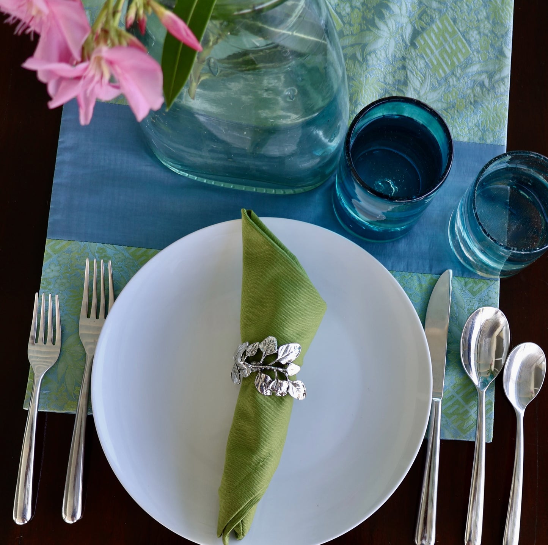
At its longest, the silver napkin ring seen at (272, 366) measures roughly 5.7cm.
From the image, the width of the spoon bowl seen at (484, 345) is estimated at 3.9cm.
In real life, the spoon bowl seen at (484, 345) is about 6.7cm long.
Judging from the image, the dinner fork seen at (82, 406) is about 20.6cm long.
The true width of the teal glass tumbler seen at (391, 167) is 7.9cm.
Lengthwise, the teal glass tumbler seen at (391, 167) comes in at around 11.2cm.
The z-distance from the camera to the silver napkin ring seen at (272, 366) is 52.6cm.
